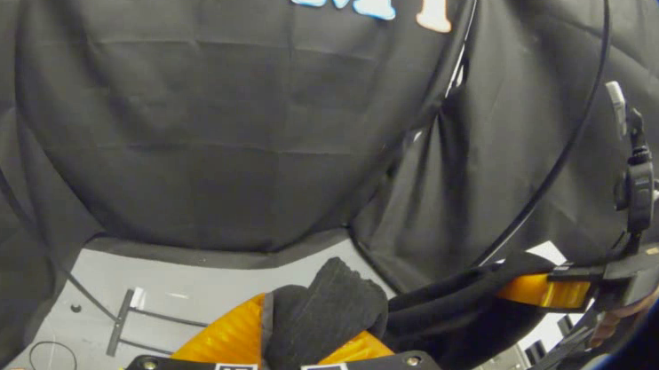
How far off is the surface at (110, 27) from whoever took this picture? Its depth is about 53.3 centimetres.
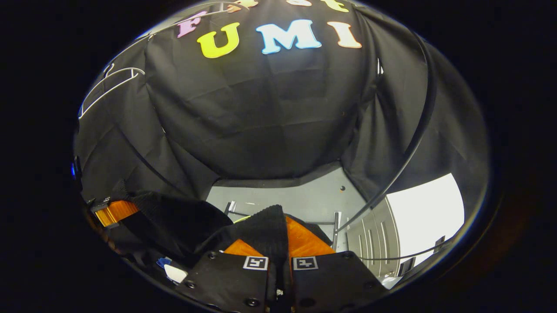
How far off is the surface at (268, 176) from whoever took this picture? Its depth is about 107.5 centimetres.
